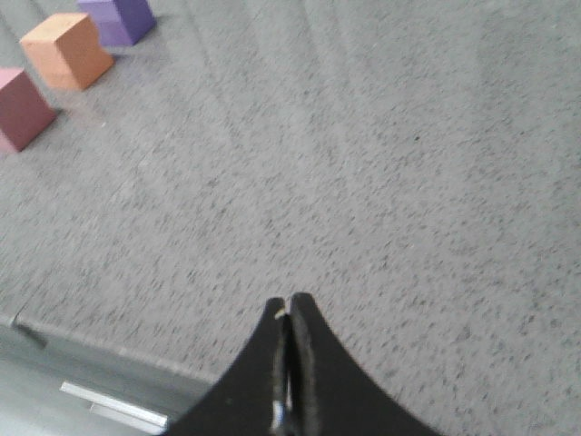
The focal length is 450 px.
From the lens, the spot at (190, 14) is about 24 in away.
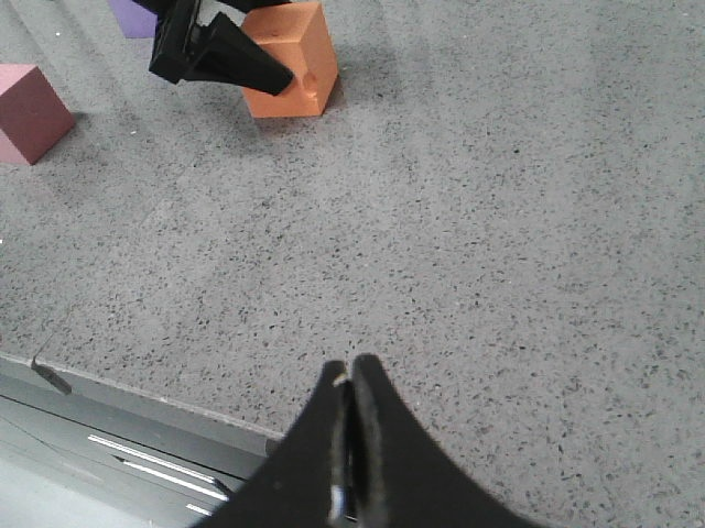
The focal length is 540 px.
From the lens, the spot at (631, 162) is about 13 in away.
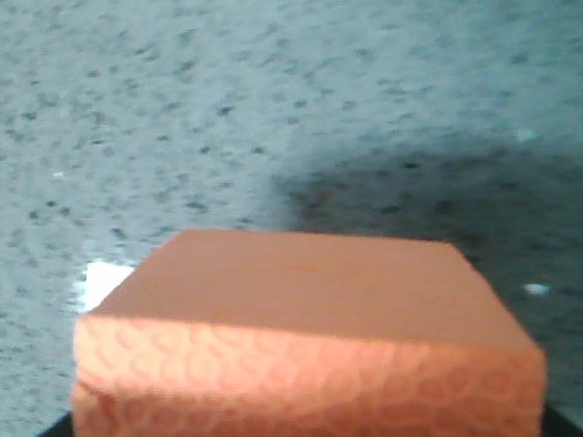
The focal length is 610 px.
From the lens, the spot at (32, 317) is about 7 in away.
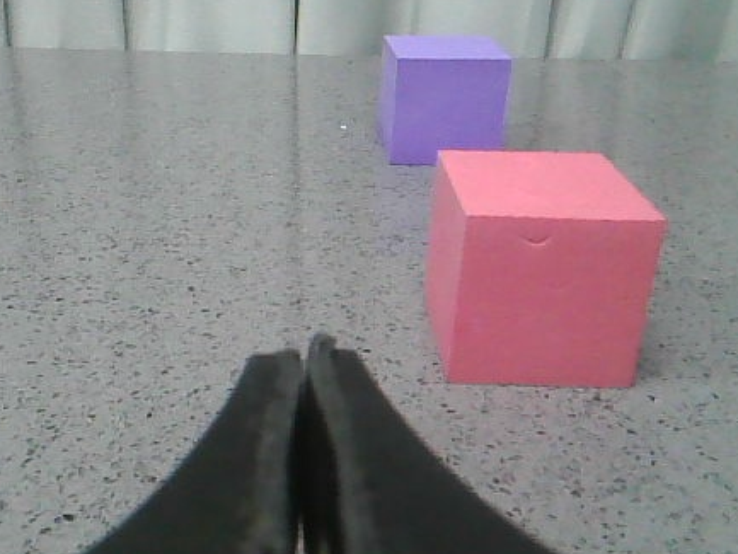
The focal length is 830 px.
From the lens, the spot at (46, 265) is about 13 in away.
